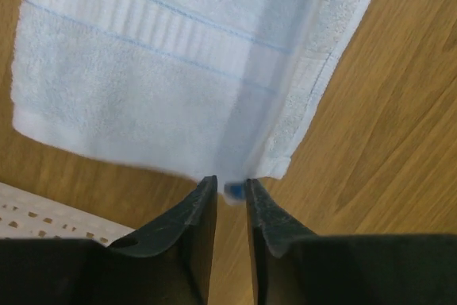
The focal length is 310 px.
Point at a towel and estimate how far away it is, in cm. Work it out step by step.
Position in the image: (162, 73)
Edges: (12, 72), (332, 72)
Span in pixels = 332 - 12 = 320 px
Real span: about 17.6 cm
Distance from the camera = focal length * real span / span in pixels = 310 * 17.6 / 320 = 17.1 cm
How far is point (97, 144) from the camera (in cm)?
18.5
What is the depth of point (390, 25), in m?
0.167
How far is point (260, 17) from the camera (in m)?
0.157
